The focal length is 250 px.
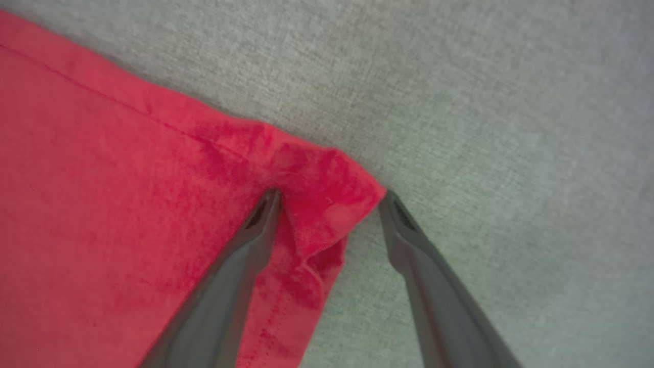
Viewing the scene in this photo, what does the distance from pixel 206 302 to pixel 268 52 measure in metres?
0.09

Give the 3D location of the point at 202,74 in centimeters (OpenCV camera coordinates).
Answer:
(-5.0, -4.3, 10.0)

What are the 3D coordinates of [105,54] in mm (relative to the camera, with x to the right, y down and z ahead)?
(-90, -52, 98)

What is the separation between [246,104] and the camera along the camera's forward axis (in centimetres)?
10.2

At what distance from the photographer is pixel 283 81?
3.94 inches

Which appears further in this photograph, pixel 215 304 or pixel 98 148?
pixel 98 148

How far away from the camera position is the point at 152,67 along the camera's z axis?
99mm

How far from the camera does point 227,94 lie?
0.10 meters

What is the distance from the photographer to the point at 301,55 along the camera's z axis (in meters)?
0.10

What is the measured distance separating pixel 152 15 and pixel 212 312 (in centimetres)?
11.1

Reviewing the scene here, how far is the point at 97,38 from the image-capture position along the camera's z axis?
0.10m

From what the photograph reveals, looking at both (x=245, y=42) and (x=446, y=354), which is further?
(x=245, y=42)

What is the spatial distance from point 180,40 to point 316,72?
0.183 feet

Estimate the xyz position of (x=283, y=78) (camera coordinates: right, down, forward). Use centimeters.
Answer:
(-1.7, -4.1, 10.0)

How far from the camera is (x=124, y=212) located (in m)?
0.10

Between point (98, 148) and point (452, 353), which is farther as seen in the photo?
point (98, 148)

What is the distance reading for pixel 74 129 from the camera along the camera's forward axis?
10.0cm

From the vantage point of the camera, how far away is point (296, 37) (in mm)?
95

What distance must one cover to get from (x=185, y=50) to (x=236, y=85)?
0.02 meters
